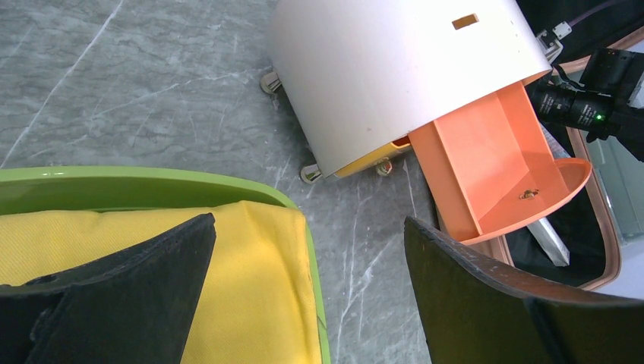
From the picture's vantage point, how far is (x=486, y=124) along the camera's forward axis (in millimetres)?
354

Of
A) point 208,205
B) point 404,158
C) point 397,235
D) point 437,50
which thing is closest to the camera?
point 437,50

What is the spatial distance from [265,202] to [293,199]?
10.3cm

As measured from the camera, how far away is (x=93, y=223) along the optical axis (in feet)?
0.694

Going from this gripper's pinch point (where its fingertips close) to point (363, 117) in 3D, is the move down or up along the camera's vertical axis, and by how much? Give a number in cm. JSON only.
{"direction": "up", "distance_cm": 7.2}

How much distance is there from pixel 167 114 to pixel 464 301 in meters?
0.344

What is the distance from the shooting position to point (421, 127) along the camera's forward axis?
250 millimetres

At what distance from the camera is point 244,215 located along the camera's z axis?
0.921 feet

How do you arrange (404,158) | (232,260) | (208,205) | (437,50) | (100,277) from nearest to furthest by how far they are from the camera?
(100,277)
(437,50)
(232,260)
(208,205)
(404,158)

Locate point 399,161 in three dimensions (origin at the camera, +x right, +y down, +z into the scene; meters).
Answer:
(0.125, -0.037, 0.524)

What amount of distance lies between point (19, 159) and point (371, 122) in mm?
293

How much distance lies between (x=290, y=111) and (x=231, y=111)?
0.267 feet

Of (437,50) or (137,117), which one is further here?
(137,117)

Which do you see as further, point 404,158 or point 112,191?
point 404,158

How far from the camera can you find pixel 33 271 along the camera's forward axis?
0.189 m

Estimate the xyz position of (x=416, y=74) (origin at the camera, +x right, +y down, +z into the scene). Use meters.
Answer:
(0.071, -0.081, 0.241)

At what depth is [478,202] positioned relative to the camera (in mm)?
303

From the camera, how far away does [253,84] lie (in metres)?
0.413

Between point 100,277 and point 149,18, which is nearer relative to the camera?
point 100,277

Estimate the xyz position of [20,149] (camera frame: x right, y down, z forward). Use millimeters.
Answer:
(-252, -29, 271)

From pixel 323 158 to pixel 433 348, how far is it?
0.242 metres

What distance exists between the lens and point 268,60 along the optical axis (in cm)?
43.6

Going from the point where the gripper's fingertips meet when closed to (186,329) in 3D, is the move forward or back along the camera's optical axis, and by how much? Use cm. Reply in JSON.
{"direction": "back", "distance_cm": 2.9}

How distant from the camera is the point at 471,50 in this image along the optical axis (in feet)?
0.781

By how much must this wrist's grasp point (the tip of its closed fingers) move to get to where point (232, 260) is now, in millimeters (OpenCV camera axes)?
(-65, 44, 114)

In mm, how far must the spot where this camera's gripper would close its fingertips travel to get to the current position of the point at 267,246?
141

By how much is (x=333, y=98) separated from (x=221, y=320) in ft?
0.670
